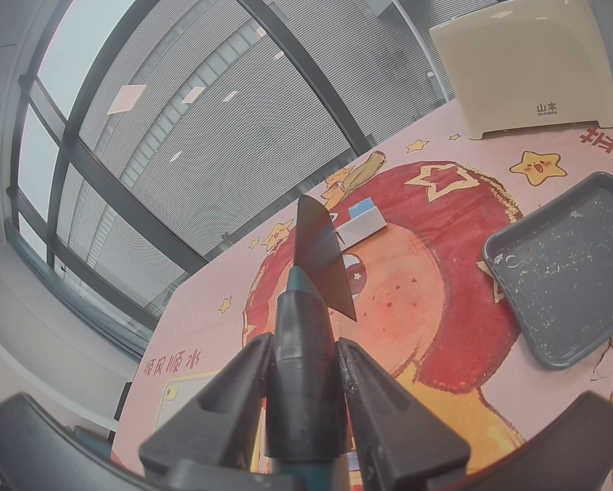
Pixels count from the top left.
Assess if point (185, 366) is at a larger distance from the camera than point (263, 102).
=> No
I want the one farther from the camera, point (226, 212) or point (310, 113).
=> Point (226, 212)
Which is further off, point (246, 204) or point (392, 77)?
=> Point (246, 204)
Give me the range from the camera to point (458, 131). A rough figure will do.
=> 25 cm
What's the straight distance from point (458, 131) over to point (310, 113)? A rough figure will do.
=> 93 cm
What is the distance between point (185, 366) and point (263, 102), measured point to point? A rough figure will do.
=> 116 cm
